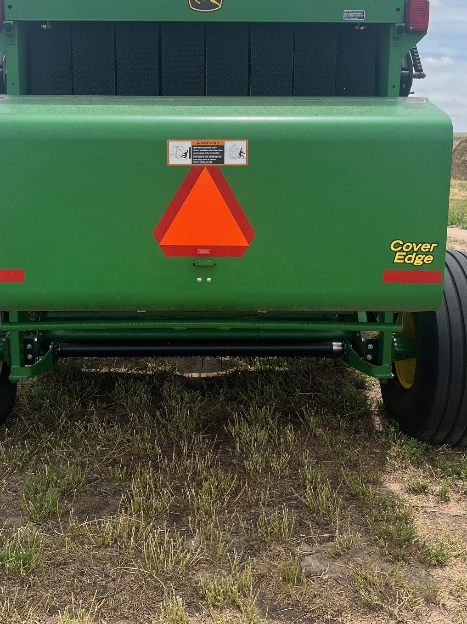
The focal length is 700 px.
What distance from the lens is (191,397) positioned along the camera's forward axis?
4192 millimetres

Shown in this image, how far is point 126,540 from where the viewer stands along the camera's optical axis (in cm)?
277

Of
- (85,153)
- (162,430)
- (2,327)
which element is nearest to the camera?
(85,153)

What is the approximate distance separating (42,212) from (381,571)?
1.80 metres

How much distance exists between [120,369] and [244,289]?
229 centimetres

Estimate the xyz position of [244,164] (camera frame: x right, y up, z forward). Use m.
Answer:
(0.04, 0.55, 2.58)

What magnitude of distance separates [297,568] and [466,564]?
2.18ft

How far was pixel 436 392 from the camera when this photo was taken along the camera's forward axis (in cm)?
347

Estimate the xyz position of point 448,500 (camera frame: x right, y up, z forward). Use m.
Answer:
(0.94, -0.82, 3.21)

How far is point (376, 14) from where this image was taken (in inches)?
124

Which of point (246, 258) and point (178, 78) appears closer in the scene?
point (246, 258)

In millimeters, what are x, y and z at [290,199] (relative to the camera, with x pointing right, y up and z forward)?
(215, 423, 2631)

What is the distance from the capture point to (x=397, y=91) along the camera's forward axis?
3.37 m

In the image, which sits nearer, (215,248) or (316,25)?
(215,248)

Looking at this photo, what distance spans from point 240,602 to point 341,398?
1921 mm

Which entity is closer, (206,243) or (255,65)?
(206,243)

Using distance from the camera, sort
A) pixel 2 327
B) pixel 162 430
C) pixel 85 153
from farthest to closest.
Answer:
pixel 162 430 > pixel 2 327 > pixel 85 153

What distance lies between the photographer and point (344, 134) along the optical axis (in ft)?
8.46

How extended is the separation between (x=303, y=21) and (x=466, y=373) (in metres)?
1.82

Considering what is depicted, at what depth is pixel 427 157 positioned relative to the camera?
2.60 metres

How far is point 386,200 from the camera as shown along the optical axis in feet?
8.65

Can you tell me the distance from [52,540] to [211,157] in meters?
1.61

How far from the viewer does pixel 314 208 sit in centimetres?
265
